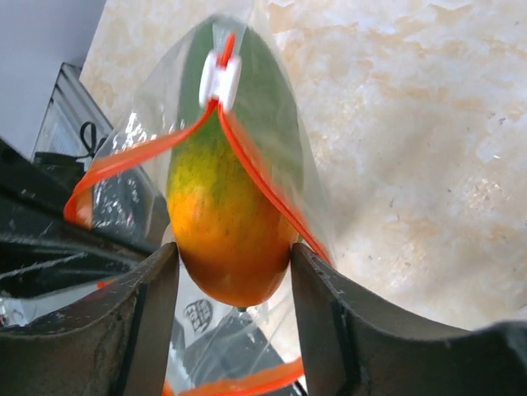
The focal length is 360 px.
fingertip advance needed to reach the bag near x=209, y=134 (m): 0.018
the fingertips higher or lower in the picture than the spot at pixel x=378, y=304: higher
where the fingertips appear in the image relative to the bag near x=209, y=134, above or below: below
